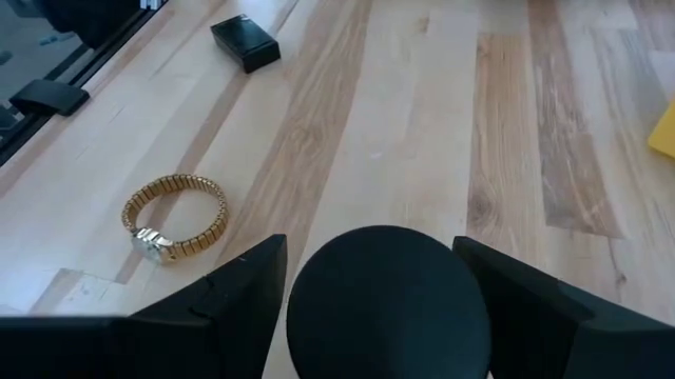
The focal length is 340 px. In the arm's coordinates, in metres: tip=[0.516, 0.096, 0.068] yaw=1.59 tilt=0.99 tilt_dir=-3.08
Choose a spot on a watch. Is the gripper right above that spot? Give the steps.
Watch: at (162, 251)
Where the gripper would land: (369, 319)
Gap right in the image ≈ -0.107 m
Gap up in the image ≈ 0.031 m
Image right, in the arm's axes = (cos(yaw), sin(yaw)) = (cos(1.59), sin(1.59)) = (-0.019, 1.000)
Image up, in the arm's axes = (-sin(yaw), cos(yaw)) = (-1.000, -0.019)
Move = gap right × image right + gap up × image up = -0.107 × (-0.019, 1.000) + 0.031 × (-1.000, -0.019) = (-0.029, -0.108) m
New position = tip + move = (0.516, 0.096) + (-0.029, -0.108) = (0.487, -0.012) m
Distance to move = √((-0.029)² + (-0.108)²) = 0.112 m
Lined up (within 0.02 m)? 0.112 ≥ 0.02, so no
